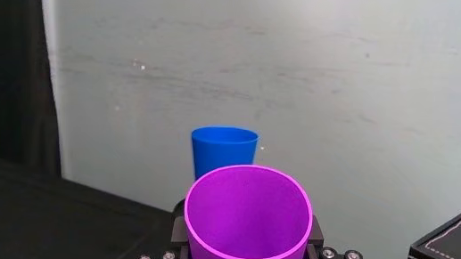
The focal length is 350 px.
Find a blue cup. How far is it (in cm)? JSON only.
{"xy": [218, 146], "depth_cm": 30.2}
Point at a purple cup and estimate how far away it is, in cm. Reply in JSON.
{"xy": [249, 217], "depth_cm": 17.1}
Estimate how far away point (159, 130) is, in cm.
87.6
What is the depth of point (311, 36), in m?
0.662
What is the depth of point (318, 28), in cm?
65.4
